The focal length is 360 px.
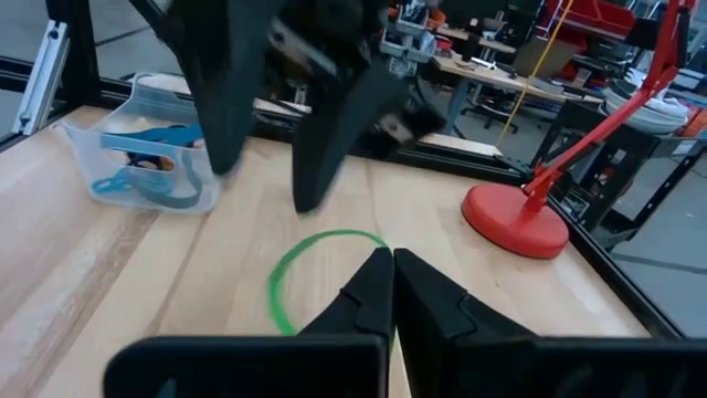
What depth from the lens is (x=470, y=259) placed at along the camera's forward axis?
0.425m

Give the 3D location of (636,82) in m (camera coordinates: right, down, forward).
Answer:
(1.350, -0.569, 1.697)

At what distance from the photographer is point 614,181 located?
1569 millimetres

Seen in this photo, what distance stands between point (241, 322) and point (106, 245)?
14.4cm

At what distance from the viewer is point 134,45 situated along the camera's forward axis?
123.67 inches

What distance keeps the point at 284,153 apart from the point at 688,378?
0.527 m

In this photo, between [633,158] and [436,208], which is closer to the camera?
[436,208]

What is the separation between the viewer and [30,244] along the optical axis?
0.294m

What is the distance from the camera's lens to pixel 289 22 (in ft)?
0.525

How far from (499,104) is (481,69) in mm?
1804

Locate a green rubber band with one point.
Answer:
(320, 276)

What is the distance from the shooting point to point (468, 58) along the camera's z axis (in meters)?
2.353

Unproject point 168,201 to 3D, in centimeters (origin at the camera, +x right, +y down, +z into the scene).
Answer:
(-19.0, 0.1, 36.2)

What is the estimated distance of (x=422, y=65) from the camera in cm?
203.6

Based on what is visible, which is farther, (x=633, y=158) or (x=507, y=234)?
(x=633, y=158)

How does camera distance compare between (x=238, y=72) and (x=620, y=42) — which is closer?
(x=238, y=72)

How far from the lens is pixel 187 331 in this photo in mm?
264

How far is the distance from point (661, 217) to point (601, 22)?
2.447m
